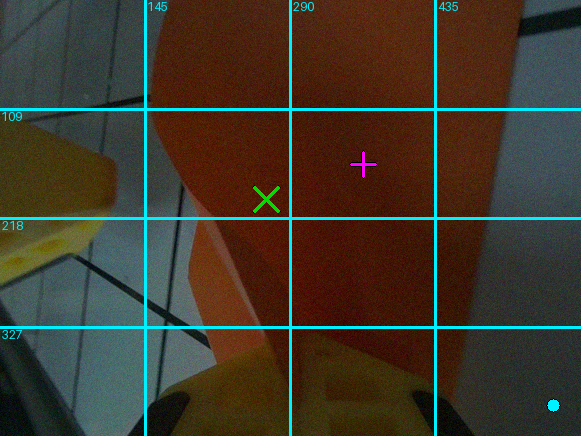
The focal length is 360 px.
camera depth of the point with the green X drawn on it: 10.9 cm
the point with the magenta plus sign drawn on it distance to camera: 9.6 cm
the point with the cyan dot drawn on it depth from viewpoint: 6.6 cm
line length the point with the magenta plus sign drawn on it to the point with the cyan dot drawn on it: 6.5 cm
